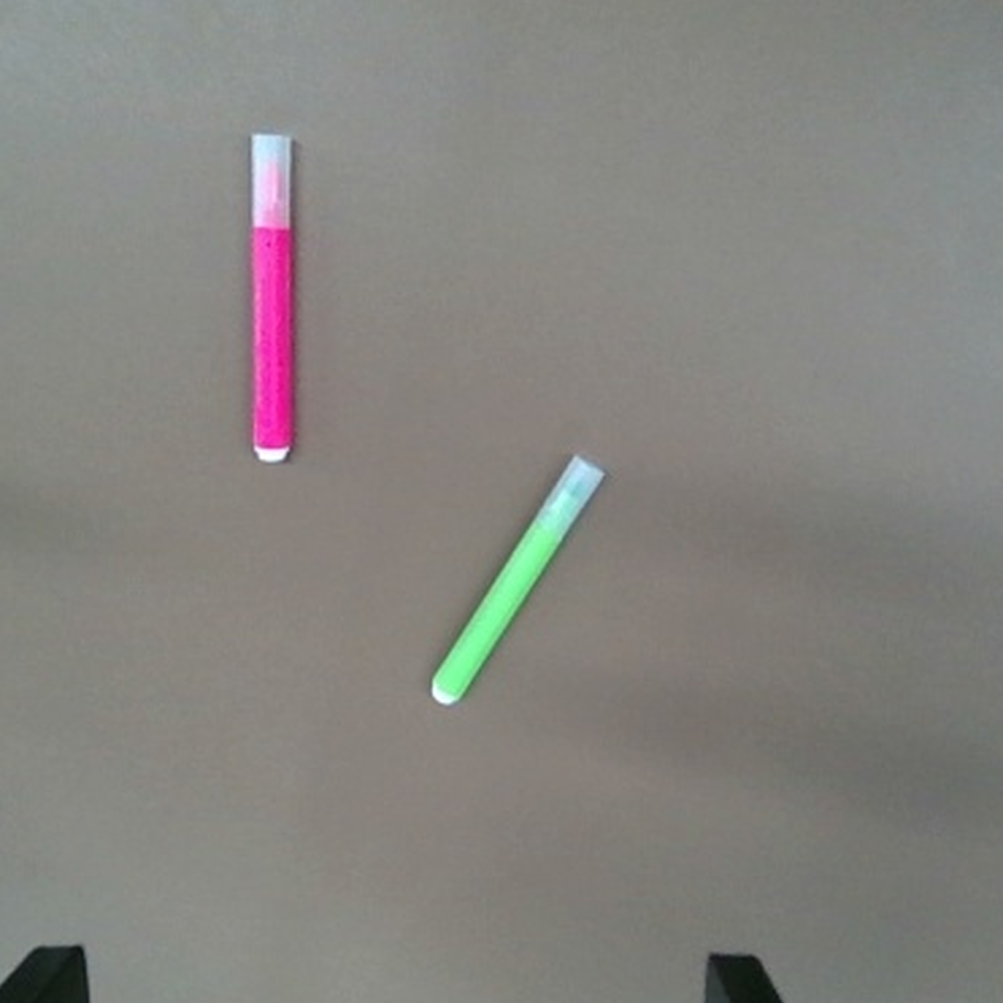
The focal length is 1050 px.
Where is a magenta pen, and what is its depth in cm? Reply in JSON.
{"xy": [268, 244], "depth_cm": 43.0}
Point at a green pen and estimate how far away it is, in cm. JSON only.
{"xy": [582, 479], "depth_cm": 46.3}
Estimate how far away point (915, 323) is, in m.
0.440
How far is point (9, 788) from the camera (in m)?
0.534
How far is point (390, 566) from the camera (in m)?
0.486
